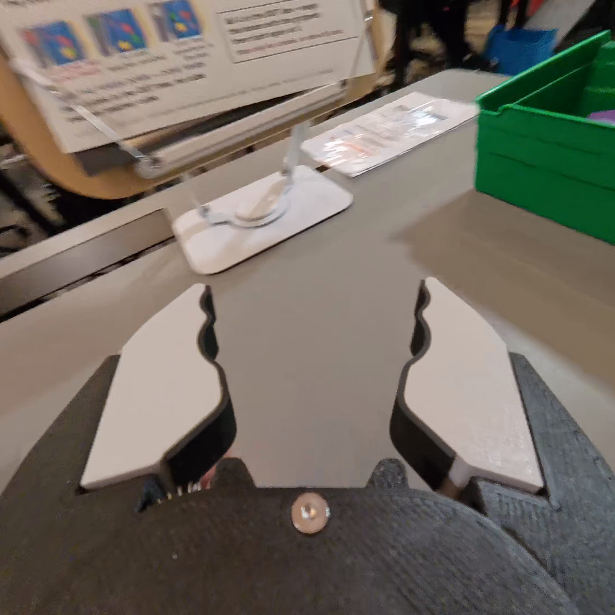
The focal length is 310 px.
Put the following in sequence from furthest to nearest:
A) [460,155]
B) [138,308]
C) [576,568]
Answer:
1. [460,155]
2. [138,308]
3. [576,568]

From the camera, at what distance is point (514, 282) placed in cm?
27.6

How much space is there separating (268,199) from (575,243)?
1.172ft

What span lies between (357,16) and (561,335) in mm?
330

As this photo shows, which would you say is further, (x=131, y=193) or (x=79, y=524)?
(x=131, y=193)

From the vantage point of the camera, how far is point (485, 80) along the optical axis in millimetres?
594

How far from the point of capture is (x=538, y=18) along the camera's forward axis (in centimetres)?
223.1

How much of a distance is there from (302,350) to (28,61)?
0.286m

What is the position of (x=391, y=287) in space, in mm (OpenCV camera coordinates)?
(83, -21, 302)

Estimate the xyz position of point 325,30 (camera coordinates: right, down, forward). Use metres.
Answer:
(0.017, -0.247, 0.270)

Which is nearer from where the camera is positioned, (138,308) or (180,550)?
(180,550)

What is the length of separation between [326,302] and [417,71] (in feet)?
11.456

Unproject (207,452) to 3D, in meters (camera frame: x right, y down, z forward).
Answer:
(-0.022, 0.032, 0.071)

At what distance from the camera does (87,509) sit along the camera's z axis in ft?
0.182

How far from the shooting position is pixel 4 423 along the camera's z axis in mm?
290

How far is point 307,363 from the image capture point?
0.267 metres

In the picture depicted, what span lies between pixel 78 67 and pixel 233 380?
0.260 meters

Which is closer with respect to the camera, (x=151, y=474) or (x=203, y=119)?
(x=151, y=474)

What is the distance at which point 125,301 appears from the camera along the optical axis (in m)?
0.369

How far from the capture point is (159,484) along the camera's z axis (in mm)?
62

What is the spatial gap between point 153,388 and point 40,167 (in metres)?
0.266

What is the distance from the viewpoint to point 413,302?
286mm

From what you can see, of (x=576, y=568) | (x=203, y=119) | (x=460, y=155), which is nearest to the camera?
(x=576, y=568)
